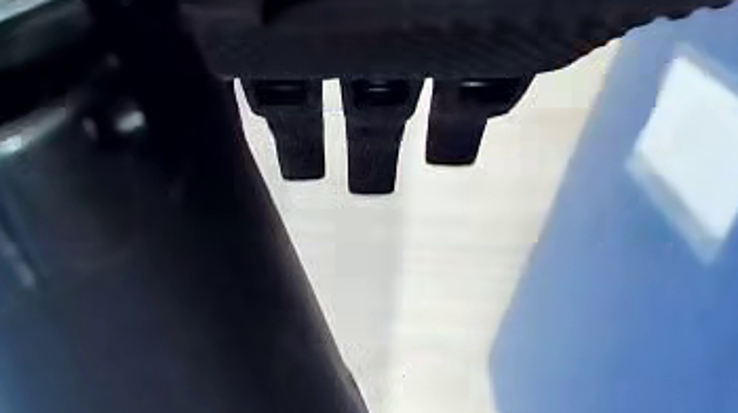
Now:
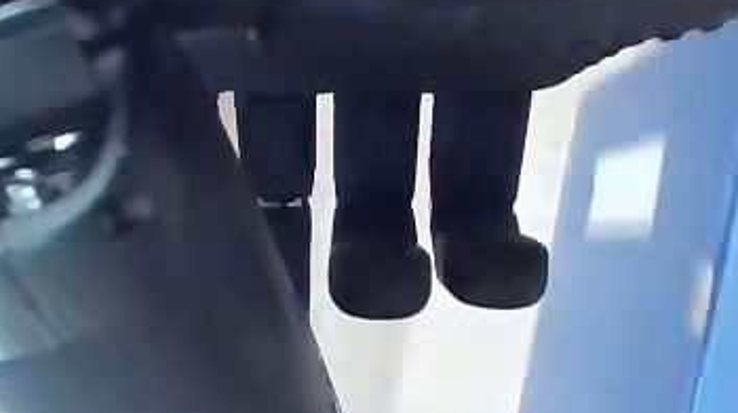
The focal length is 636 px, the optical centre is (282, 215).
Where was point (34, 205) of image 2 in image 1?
moved
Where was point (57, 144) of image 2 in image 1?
moved
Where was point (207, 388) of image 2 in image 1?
on the gripper
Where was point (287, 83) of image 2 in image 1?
on the gripper
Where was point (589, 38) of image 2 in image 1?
on the gripper
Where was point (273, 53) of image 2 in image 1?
on the gripper
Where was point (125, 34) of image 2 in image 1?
on the gripper
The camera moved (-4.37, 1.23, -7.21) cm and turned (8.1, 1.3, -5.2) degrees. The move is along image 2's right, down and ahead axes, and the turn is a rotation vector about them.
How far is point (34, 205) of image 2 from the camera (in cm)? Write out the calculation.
In image 1: it moved, so can't triangulate
Depth ≈ 5.2 cm
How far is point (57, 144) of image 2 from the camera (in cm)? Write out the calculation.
In image 1: it moved, so can't triangulate
Depth ≈ 5.4 cm
